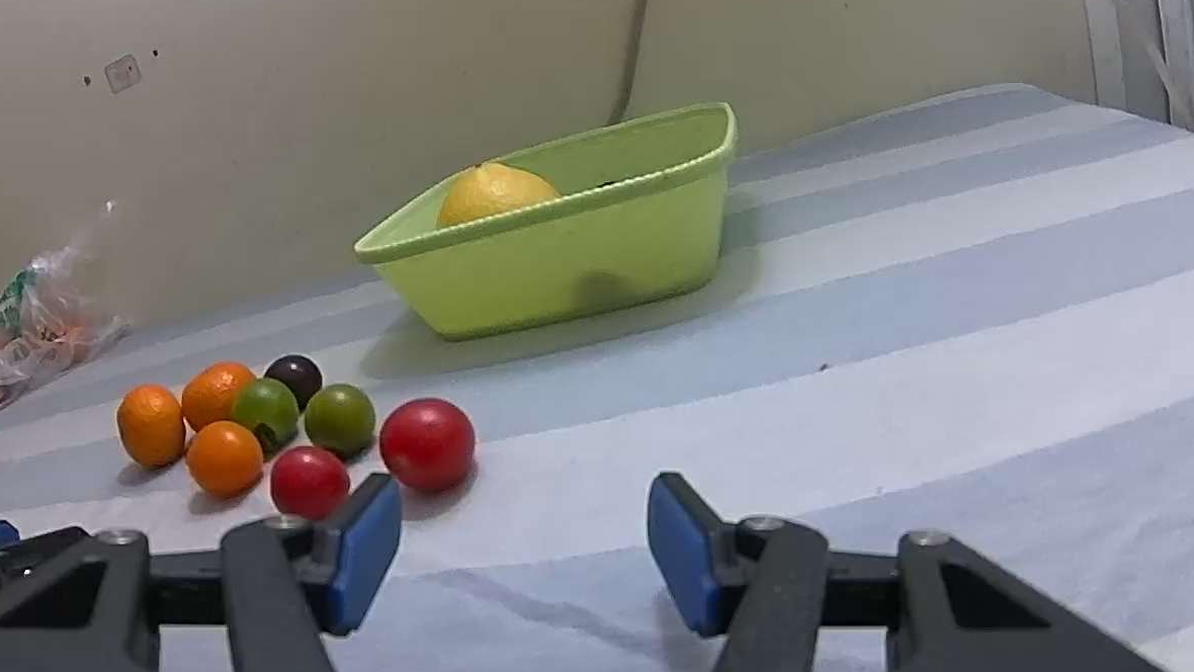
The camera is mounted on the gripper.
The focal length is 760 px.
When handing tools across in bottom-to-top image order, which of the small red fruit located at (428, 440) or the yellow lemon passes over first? the small red fruit
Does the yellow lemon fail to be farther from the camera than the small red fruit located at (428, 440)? no
